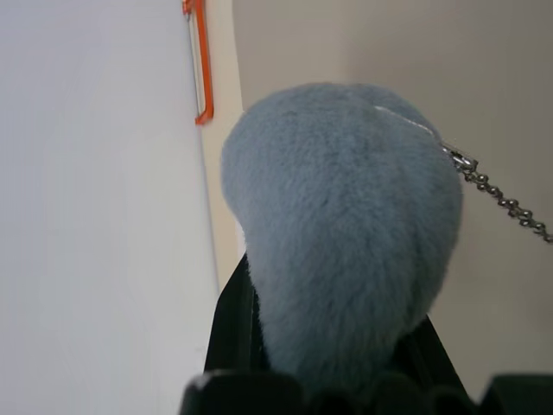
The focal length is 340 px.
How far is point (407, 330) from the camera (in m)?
0.061
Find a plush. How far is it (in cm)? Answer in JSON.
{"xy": [342, 186], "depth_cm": 5.7}
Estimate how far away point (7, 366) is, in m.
0.476
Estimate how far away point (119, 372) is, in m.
0.547
